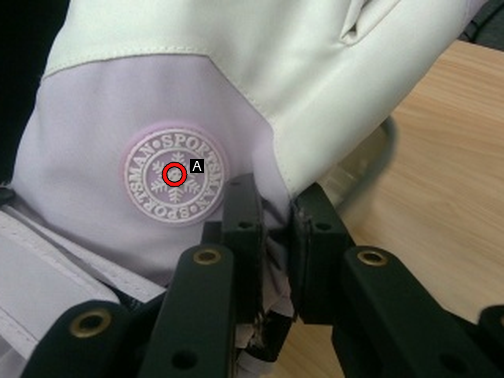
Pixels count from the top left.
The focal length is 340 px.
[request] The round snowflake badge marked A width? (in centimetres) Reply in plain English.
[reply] roughly 2.6 centimetres
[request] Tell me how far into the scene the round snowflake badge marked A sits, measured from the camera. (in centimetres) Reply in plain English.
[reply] Roughly 8.6 centimetres from the viewpoint.
